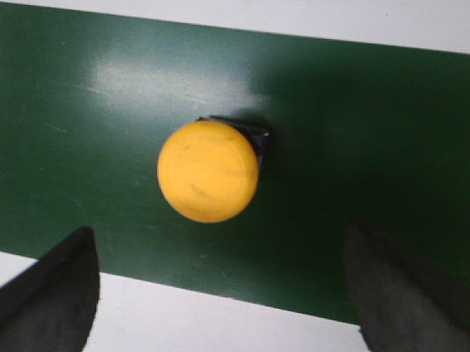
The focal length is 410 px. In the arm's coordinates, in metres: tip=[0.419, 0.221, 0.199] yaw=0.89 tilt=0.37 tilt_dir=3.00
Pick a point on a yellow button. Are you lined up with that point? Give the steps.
Yellow button: pixel (208, 168)
Going straight down, the gripper lands at: (264, 193)
Offset right in the image ≈ -0.012 m
Offset up in the image ≈ 0.023 m
Image right, in the arm's axes = (cos(yaw), sin(yaw)) = (cos(0.89), sin(0.89)) = (0.629, 0.777)
Image up, in the arm's axes = (-sin(yaw), cos(yaw)) = (-0.777, 0.629)
Move = offset right * image right + offset up * image up = -0.012 * (0.629, 0.777) + 0.023 * (-0.777, 0.629) = (-0.025, 0.005) m
Target = tip + move = (0.419, 0.221) + (-0.025, 0.005) = (0.394, 0.226) m
Distance to move = sqrt((-0.025)^2 + 0.005^2) = 0.025 m
Lined up (within 0.02 m)? 0.025 >= 0.02, so no
